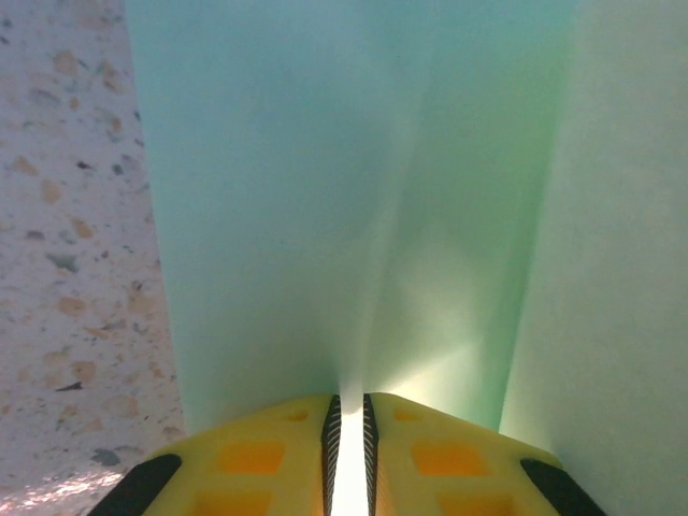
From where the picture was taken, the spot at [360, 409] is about 0.097m away.
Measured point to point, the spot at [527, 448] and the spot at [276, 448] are 0.039m apart.
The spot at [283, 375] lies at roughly 0.081m from the camera.
